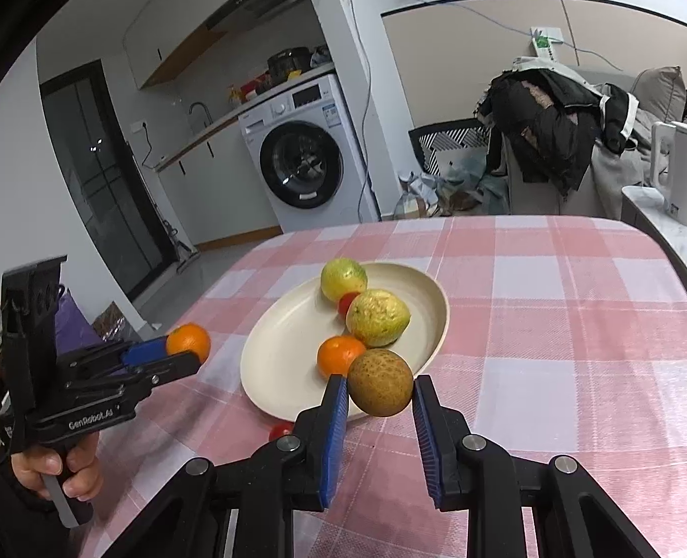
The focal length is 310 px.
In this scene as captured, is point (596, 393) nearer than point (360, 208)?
Yes

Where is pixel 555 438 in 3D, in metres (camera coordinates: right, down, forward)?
(0.120, 0.089, 0.126)

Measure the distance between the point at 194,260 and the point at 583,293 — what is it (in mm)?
2450

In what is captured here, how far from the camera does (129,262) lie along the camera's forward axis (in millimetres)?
1800

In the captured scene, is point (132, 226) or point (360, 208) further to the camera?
point (132, 226)

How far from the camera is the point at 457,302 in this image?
0.25 metres

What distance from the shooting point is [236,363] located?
286mm

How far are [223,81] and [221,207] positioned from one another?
883 mm

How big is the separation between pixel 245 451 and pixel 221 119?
1710 millimetres

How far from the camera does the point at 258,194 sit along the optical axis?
1.67 metres

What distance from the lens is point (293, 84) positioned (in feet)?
3.87

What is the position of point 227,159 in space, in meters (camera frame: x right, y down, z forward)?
(-0.679, -0.695, 1.594)

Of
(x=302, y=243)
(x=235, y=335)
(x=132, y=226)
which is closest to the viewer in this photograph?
(x=235, y=335)

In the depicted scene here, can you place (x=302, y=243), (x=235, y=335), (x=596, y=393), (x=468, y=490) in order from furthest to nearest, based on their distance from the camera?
(x=302, y=243) > (x=235, y=335) > (x=596, y=393) > (x=468, y=490)

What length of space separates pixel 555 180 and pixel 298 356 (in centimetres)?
94.5

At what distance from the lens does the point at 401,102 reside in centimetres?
137.6

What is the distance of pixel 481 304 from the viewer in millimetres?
242

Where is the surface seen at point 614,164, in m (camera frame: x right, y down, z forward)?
(0.834, -0.402, 0.638)

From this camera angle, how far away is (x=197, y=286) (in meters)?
1.76

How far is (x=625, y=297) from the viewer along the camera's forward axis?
178mm

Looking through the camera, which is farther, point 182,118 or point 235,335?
point 182,118

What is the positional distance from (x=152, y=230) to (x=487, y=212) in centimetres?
213.6

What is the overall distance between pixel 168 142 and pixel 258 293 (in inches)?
84.12
